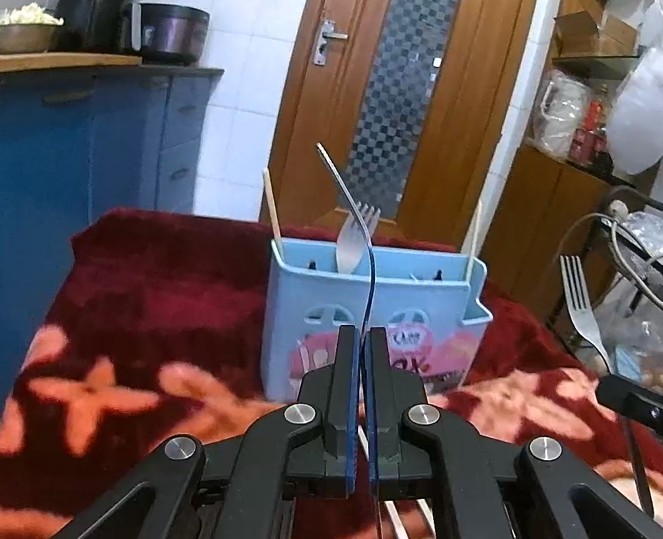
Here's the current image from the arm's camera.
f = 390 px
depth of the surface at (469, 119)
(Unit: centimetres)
Around 135.9 centimetres.
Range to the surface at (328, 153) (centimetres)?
144.7 centimetres.
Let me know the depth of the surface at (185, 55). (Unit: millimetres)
It's roughly 1095 millimetres from the lens.
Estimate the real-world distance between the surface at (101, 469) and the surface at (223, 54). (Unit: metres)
Close to 1.459 metres.
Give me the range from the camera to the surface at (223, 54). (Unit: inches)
Estimated at 50.1 inches.
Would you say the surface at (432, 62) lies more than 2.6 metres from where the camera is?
no
